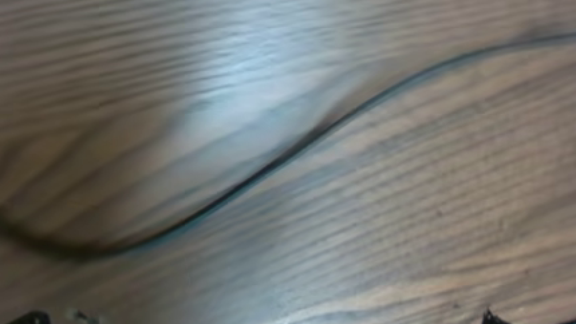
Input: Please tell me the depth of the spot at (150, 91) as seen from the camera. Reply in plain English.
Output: The distance between the lens and the spot at (150, 91) is 19.7 centimetres.
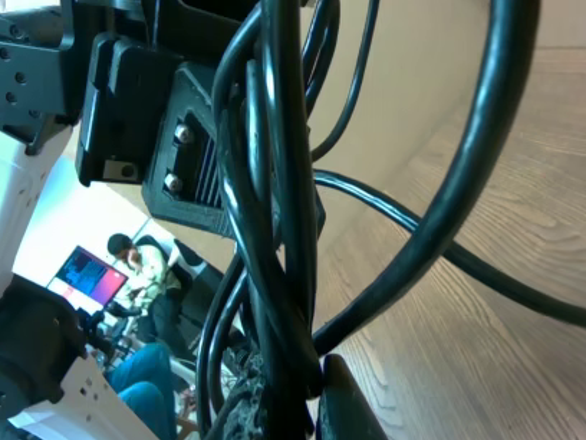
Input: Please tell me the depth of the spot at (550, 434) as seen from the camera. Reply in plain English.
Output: The distance between the lens and the spot at (550, 434) is 38.6 centimetres.
